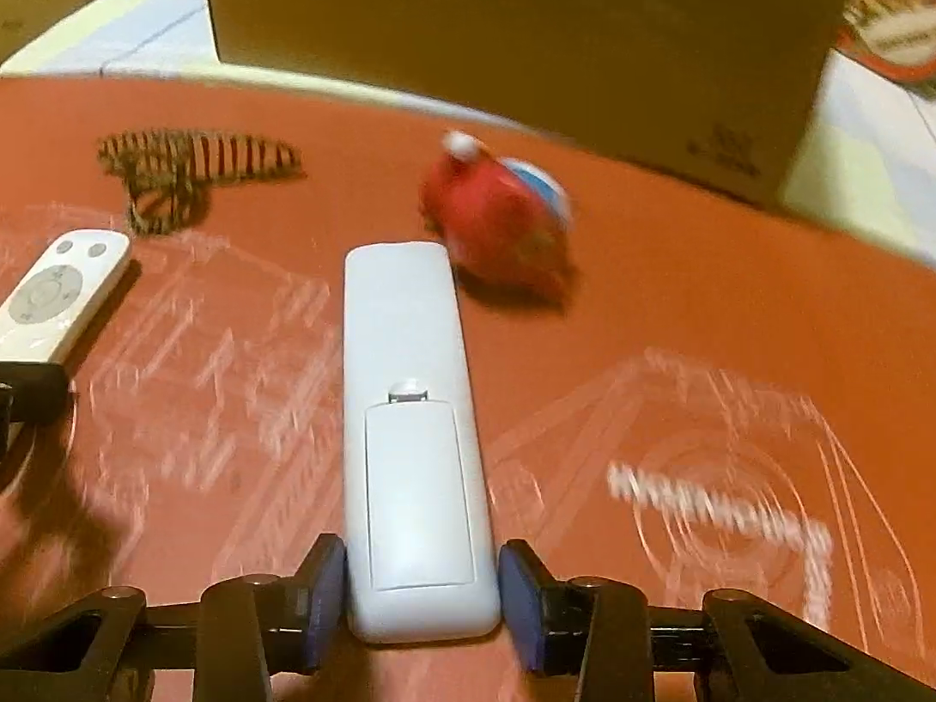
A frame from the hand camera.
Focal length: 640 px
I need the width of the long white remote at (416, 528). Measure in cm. Something like 3.4 centimetres.
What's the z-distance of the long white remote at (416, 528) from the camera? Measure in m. 0.143 metres, roughly.
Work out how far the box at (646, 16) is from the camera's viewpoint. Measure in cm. Its depth is about 22.7 centimetres.
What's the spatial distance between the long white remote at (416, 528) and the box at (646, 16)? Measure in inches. It comes to 9.1 inches.
